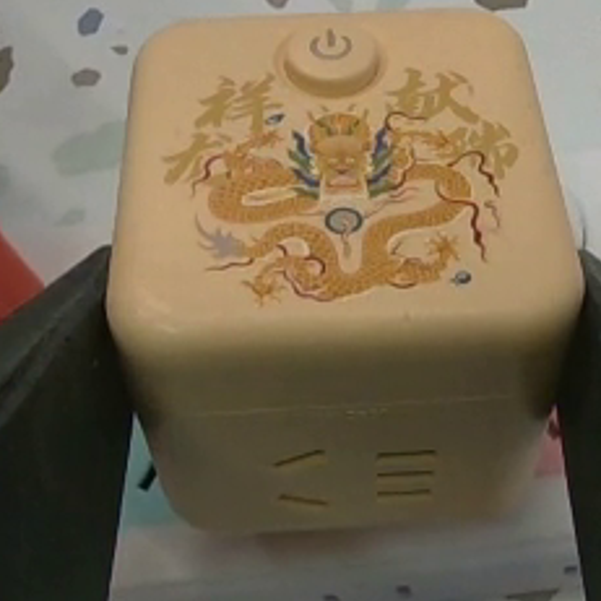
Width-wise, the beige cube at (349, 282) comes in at 0.05 meters.
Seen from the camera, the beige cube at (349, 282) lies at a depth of 0.12 meters.
